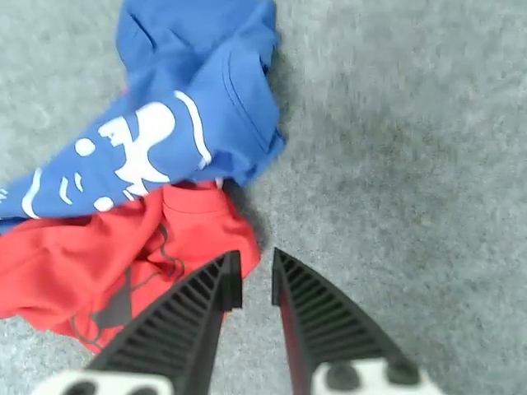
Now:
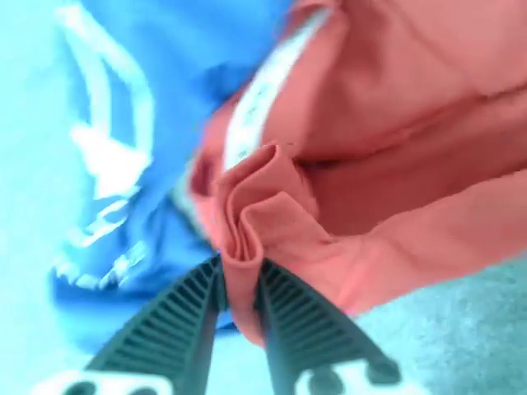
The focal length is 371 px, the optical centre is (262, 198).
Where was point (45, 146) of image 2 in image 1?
[52, 82]
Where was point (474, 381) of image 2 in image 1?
hidden
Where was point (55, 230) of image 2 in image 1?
[34, 151]
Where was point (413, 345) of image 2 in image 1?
hidden
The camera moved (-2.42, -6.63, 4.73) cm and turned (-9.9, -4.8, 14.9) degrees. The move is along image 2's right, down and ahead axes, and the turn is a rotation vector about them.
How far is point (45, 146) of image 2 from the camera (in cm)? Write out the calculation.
In image 1: (52, 82)
Lens distortion: small
With the camera's turn undone = (52, 82) rotated by (9.9, 4.8, -14.9) degrees = (50, 72)
Disparity in y = 72 - 146 = -74 px
Pixels from centre = 72 - 198 = -126 px
Depth = (focal length · move down - pixels from centre · move ahead) / disparity = (371 · (-6.63) - (-126) · 4.73) / (-74) = (-2459.73 - (-595.98)) / (-74) = -1863.75 / (-74) = 25.2 cm
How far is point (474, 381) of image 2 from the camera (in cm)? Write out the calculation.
In image 1: hidden, so can't triangulate
Depth ≈ 22.3 cm
